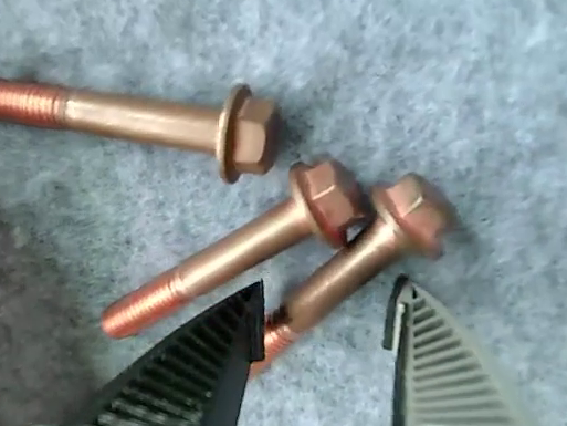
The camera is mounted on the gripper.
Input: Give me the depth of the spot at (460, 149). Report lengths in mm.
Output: That's 106 mm.
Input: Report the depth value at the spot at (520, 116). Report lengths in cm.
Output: It's roughly 10.3 cm from the lens.
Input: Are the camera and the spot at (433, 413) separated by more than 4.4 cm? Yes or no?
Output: yes
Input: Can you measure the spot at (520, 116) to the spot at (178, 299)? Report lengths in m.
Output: Straight line: 0.084 m.
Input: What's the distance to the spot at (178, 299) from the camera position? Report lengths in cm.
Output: Somewhere near 11.7 cm.
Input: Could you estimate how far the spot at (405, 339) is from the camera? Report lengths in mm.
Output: About 102 mm.
